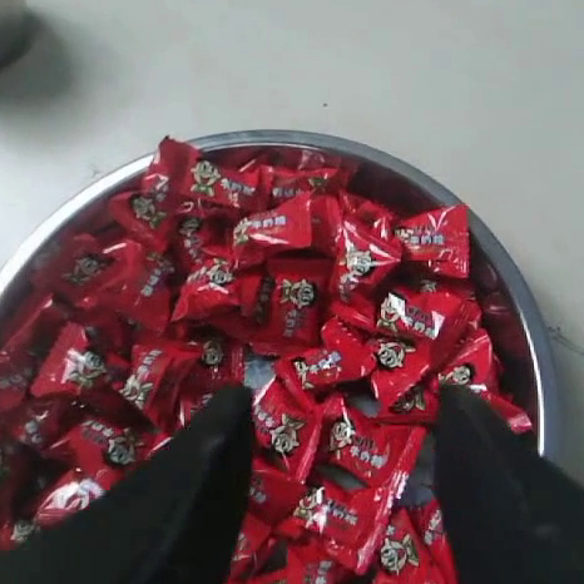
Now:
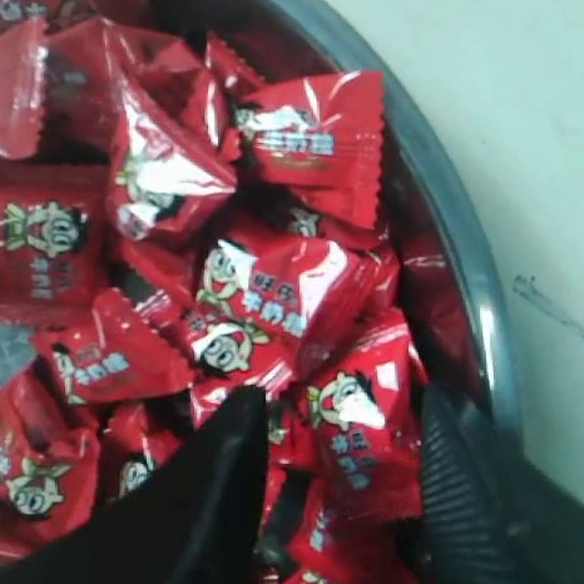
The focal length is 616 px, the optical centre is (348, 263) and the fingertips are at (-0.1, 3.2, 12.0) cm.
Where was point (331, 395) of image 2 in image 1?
[451, 377]
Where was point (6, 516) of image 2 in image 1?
[268, 453]
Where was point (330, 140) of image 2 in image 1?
[442, 238]
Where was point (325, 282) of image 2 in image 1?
[445, 311]
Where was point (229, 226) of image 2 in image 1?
[393, 287]
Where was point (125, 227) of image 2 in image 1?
[344, 285]
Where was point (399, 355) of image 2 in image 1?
[487, 353]
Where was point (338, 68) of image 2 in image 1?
[443, 206]
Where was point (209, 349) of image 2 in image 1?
[382, 355]
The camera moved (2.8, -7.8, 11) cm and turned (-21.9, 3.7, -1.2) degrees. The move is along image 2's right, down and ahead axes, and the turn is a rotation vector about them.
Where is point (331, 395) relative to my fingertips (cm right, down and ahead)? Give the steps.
Same point in image 1: (451, 377)
Lens distortion: small
Corrected for the turn = (451, 377) rotated by (21.9, -3.7, 1.2) degrees = (410, 140)
Parallax in y = 140 - 395 = -255 px
Pixels from centre = 140 - 263 = -123 px
Depth = (focal length · move down - pixels from centre · move ahead) / parallax = (616 · (-7.8) - (-123) · 11) / (-255) = (-4804.8 - (-1353)) / (-255) = -3451.8 / (-255) = 13.5 cm
Right of the camera = (x - centre x) · depth / focal length = (331 - 348) · 13.5 / 616 = -0.4 cm
Down from the camera = (y - centre y) · depth / focal length = (395 - 263) · 13.5 / 616 = 2.9 cm
From the fingertips = (right, down, depth) - fingertips = (-0.4, 2.9, 13.5) - (-0.1, 3.2, 12.0) = (-0.3, -0.3, 1.5) cm
Is that point where the fingertips would close? no
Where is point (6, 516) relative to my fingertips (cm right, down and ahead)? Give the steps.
Same point in image 1: (268, 453)
Lens distortion: small
Corrected for the turn = (268, 453) rotated by (21.9, -3.7, 1.2) degrees = (229, 210)
Parallax in y = 210 - 516 = -306 px
Pixels from centre = 210 - 263 = -53 px
Depth = (focal length · move down - pixels from centre · move ahead) / parallax = (616 · (-7.8) - (-53) · 11) / (-306) = (-4804.8 - (-583)) / (-306) = -4221.8 / (-306) = 13.8 cm
Right of the camera = (x - centre x) · depth / focal length = (6 - 348) · 13.8 / 616 = -7.7 cm
Down from the camera = (y - centre y) · depth / focal length = (516 - 263) · 13.8 / 616 = 5.7 cm
From the fingertips = (right, down, depth) - fingertips = (-7.7, 5.7, 13.8) - (-0.1, 3.2, 12.0) = (-7.6, 2.5, 1.8) cm
Is that point where the fingertips would close? no
